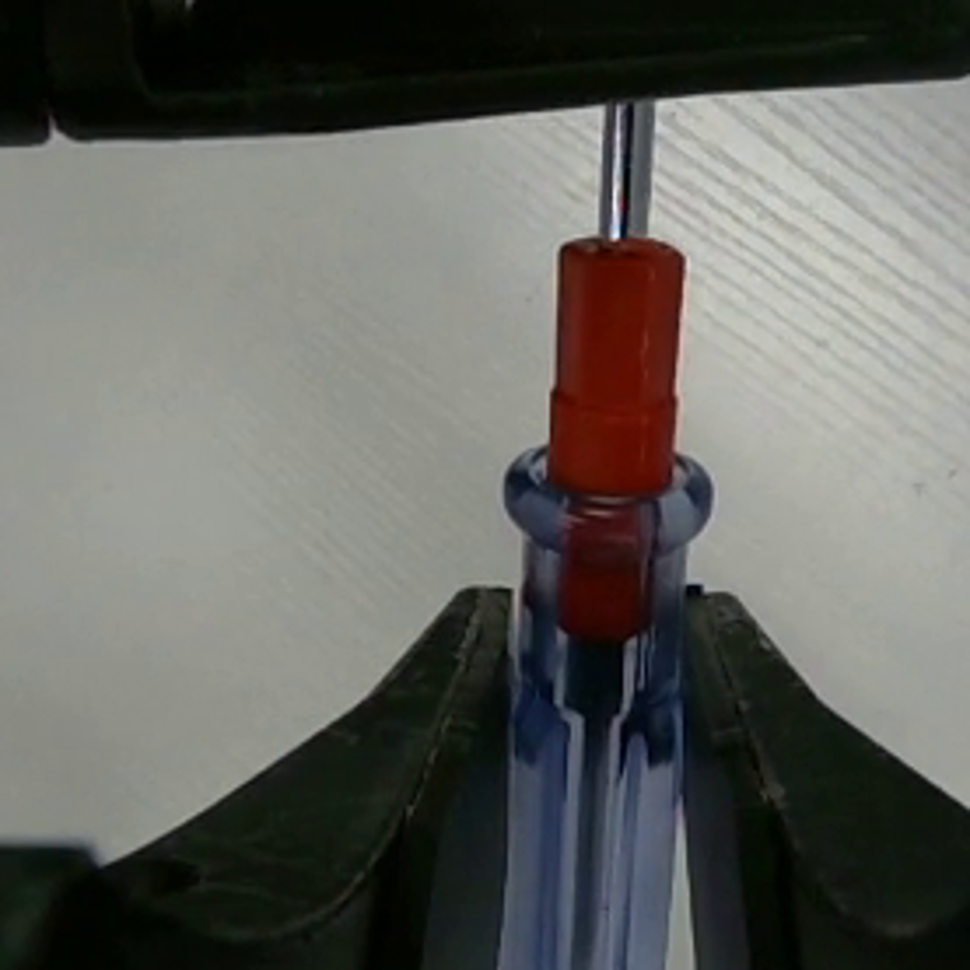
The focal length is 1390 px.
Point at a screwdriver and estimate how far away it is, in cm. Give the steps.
Position in the image: (600, 502)
Opposite edges: (517, 625), (682, 627)
Size in pixels = √((682 − 517)² + (627 − 625)²) = 165 px
Actual size ≈ 1.6 cm
Depth = focal length × actual size / size in pixels = 1390 × 1.6 / 165 = 13.5 cm
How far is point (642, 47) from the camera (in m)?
0.109
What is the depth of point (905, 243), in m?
0.316
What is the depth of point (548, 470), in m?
0.131
